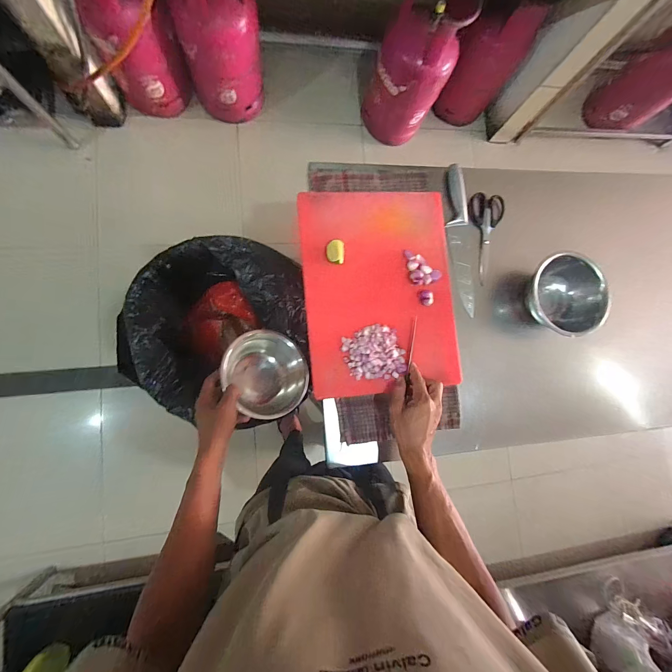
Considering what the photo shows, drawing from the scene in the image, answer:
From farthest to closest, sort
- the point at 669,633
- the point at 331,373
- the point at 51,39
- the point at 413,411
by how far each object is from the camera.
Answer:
the point at 669,633, the point at 51,39, the point at 331,373, the point at 413,411

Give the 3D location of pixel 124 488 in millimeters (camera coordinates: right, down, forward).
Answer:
(-947, 684, 1411)

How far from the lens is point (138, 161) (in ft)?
4.683

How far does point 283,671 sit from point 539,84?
1.956 m

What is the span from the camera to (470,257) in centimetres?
65.8

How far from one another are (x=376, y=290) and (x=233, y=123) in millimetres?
1311

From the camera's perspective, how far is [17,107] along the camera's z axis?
1.157 metres

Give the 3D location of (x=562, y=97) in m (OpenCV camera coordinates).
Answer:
(1.038, -1.093, 1.445)

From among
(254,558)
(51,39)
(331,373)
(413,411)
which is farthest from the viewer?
(51,39)

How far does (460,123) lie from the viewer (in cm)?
160.4

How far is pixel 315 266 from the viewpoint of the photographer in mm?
581

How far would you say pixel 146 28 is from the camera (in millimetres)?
1080

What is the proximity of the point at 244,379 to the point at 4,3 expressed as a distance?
1284 millimetres

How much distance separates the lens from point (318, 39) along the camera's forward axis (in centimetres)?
149.4

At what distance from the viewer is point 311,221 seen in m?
0.573

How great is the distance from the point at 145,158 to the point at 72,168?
289 millimetres

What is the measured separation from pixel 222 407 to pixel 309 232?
342 mm

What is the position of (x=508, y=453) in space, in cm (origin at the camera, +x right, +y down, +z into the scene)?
(84.2, 57.5, 154.3)

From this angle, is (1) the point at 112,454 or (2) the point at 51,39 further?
(1) the point at 112,454

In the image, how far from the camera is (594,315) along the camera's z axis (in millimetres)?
620

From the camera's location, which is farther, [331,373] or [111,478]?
[111,478]

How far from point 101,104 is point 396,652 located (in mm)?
1835

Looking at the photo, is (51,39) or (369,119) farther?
(369,119)
